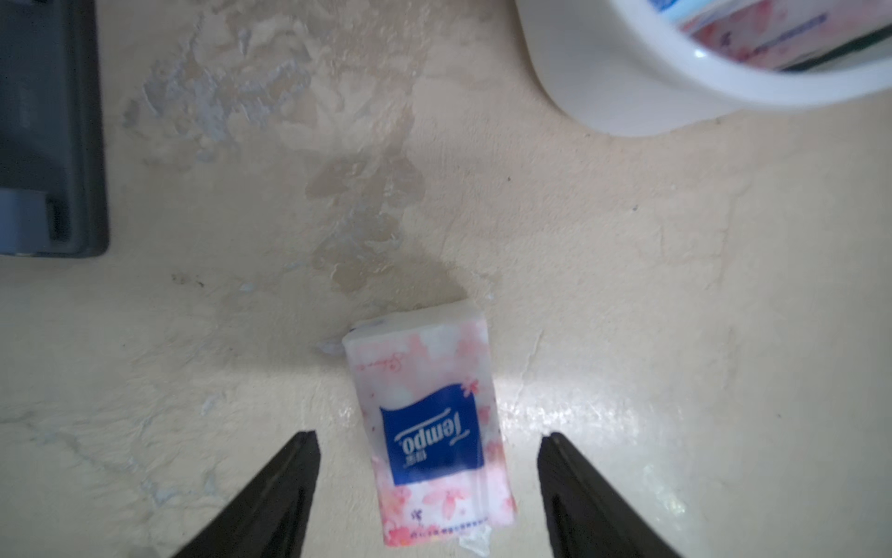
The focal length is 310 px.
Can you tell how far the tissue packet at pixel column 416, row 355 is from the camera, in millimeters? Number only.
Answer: 103
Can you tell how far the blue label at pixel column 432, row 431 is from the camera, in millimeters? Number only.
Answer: 105
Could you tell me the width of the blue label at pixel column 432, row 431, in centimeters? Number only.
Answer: 3.1
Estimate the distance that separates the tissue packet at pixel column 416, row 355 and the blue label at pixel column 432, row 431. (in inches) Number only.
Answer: 1.0
